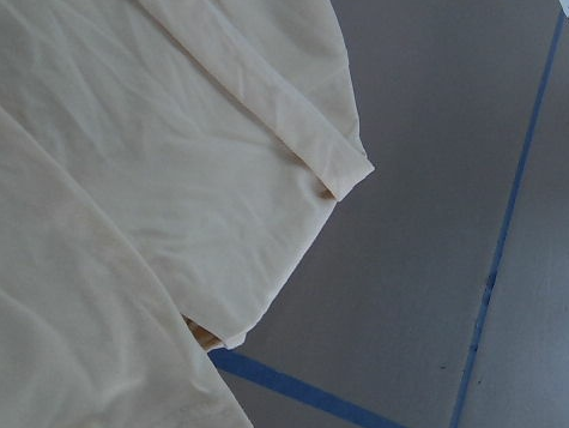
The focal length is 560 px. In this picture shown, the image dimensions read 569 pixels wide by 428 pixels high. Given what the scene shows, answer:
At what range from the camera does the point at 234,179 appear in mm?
246

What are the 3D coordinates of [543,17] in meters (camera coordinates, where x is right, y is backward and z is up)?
(0.221, -0.492, 0.169)

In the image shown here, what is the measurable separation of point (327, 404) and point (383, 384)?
0.051 m

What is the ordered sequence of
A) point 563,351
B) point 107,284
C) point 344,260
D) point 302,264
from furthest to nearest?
point 563,351, point 344,260, point 302,264, point 107,284

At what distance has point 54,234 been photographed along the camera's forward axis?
0.188 meters

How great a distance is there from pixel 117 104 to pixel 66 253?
0.194ft

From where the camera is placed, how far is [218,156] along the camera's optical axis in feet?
0.791

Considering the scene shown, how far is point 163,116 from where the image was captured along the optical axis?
0.222 metres

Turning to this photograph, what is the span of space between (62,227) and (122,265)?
0.086 ft

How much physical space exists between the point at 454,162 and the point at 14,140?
29.9 centimetres

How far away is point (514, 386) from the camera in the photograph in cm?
46.9

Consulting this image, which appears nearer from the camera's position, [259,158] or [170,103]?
[170,103]

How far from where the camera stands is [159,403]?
0.717 feet

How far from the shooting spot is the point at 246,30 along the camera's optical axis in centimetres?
25.5

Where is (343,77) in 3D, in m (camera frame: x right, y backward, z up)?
(0.030, -0.287, 0.070)

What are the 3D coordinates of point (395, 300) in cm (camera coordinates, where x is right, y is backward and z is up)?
(6.8, -35.0, -5.3)

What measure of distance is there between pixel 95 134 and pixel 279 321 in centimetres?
13.3

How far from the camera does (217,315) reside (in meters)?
0.223

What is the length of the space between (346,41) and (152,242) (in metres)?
0.169

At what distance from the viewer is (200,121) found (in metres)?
0.235

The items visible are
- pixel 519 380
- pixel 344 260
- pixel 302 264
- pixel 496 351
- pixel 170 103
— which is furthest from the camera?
pixel 519 380

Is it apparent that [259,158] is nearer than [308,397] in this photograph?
Yes

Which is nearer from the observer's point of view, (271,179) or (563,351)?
(271,179)
